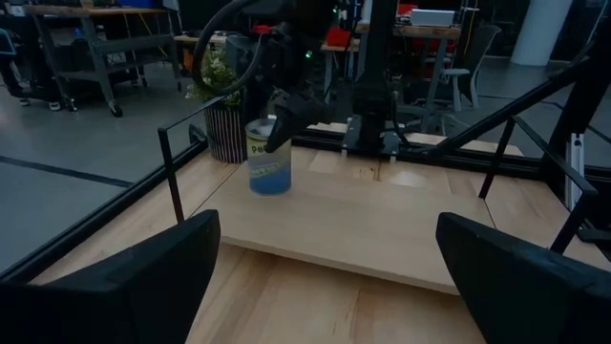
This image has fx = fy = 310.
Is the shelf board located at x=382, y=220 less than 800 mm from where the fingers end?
Yes.

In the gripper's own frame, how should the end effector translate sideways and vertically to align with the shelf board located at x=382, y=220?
Right by 92 mm, down by 149 mm.

